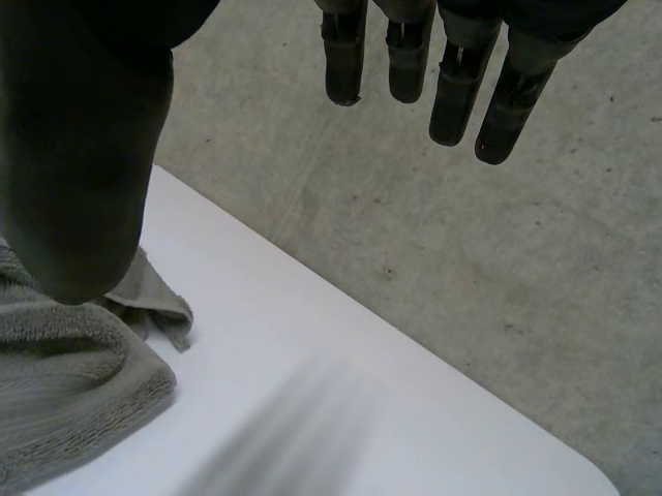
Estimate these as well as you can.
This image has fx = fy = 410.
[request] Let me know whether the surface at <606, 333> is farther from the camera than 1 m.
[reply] no
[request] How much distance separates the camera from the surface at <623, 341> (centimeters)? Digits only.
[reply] 57.2
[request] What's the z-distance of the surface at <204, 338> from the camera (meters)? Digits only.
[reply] 0.452
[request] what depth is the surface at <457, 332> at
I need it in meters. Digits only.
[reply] 0.658
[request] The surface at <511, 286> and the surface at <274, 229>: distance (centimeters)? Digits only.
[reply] 41.1
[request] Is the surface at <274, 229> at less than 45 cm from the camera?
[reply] no
